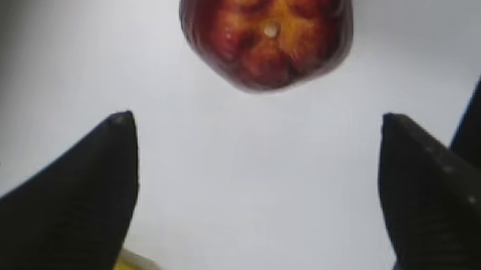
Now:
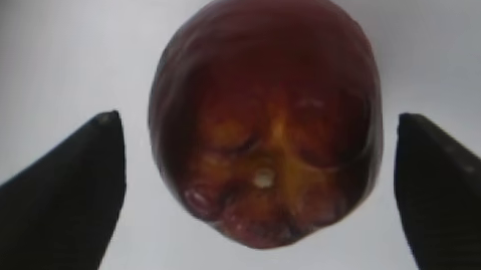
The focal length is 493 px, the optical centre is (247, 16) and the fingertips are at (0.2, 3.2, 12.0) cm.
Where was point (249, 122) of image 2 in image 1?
out of view
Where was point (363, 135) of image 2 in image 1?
out of view
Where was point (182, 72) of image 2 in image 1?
out of view
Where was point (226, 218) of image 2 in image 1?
[244, 60]
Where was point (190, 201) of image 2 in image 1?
[219, 47]
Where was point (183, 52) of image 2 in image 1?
out of view
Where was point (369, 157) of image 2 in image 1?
[341, 19]
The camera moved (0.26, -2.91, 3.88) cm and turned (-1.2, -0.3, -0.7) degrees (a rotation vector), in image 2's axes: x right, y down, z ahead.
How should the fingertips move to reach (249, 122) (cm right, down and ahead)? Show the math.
Same point in image 1: out of view, so can't triangulate
Depth: about 9.7 cm
Right of the camera = (x - centre x) * depth / focal length = (249 - 247) * 9.7 / 493 = 0.0 cm
Down from the camera = (y - centre y) * depth / focal length = (122 - 16) * 9.7 / 493 = 2.1 cm
Offset = (right, down, depth) - fingertips = (0.0, 2.1, 9.7) - (0.2, 3.2, 12.0) = (-0.2, -1.1, -2.3) cm
Would closing now pinch that exact spot? no
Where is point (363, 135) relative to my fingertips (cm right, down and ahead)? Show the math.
Same point in image 1: out of view, so can't triangulate
Depth: about 10.1 cm
Right of the camera = (x - centre x) * depth / focal length = (363 - 247) * 10.1 / 493 = 2.4 cm
Down from the camera = (y - centre y) * depth / focal length = (135 - 16) * 10.1 / 493 = 2.4 cm
Offset = (right, down, depth) - fingertips = (2.4, 2.4, 10.1) - (0.2, 3.2, 12.0) = (2.2, -0.8, -1.9) cm
Would closing now pinch that exact spot? maybe
